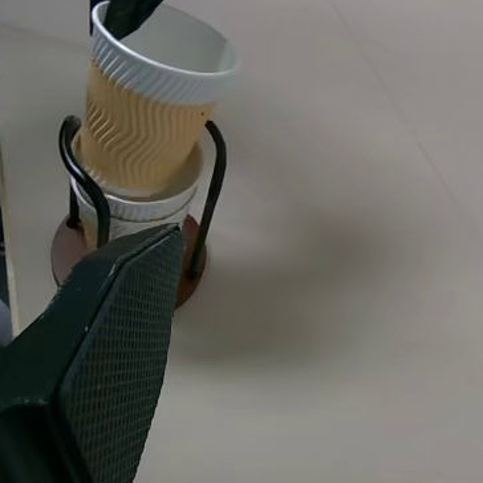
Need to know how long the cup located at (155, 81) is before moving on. 10.0 centimetres
